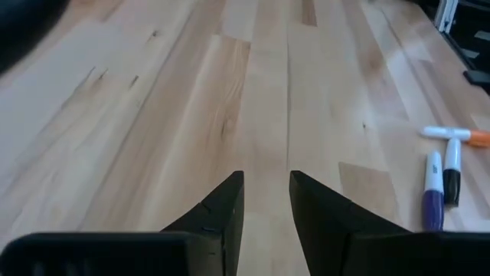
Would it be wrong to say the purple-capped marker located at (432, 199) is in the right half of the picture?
No
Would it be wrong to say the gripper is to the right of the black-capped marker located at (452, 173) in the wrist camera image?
Yes
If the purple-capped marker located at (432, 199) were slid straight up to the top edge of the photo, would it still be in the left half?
No
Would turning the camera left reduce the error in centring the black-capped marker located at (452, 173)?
No
